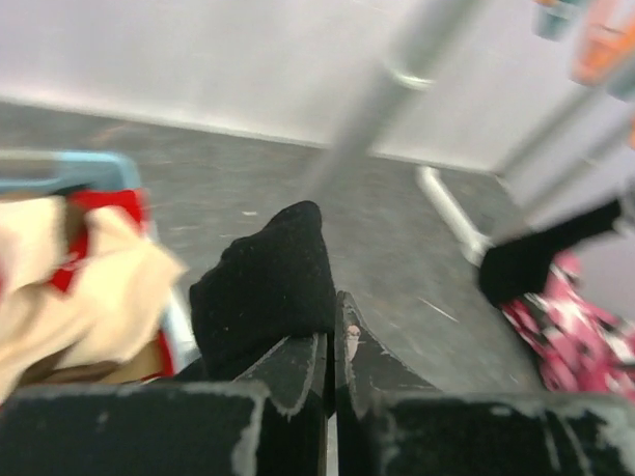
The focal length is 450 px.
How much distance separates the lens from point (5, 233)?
0.330 metres

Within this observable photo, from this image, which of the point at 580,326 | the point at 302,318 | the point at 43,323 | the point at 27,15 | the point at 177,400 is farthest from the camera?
the point at 580,326

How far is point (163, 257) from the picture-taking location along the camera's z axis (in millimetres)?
390

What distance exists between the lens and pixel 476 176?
3.171 feet

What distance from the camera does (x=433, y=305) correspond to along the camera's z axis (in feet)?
2.195

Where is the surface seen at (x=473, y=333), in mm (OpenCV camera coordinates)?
(239, 146, 673)

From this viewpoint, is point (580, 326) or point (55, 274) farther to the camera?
point (580, 326)

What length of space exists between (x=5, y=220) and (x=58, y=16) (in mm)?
306

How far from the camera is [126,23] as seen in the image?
1.780 ft

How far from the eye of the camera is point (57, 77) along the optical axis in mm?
570

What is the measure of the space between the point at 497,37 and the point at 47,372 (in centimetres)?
76.3

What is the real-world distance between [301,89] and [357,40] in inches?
4.35

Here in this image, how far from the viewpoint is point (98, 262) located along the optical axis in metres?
0.369

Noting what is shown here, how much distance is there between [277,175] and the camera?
68.4cm

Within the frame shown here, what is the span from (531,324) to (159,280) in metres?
0.560

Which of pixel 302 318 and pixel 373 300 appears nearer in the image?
pixel 302 318

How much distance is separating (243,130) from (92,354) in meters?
0.461

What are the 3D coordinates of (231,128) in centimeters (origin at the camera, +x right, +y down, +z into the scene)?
(-13.1, -16.9, 70.0)

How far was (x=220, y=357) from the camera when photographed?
0.394 ft

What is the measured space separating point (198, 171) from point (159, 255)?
0.835 ft

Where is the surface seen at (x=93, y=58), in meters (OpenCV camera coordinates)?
(-0.276, -0.222, 0.567)

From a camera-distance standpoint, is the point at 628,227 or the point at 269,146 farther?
the point at 269,146

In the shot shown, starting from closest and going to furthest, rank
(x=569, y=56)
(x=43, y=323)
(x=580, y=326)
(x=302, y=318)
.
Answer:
1. (x=302, y=318)
2. (x=43, y=323)
3. (x=580, y=326)
4. (x=569, y=56)
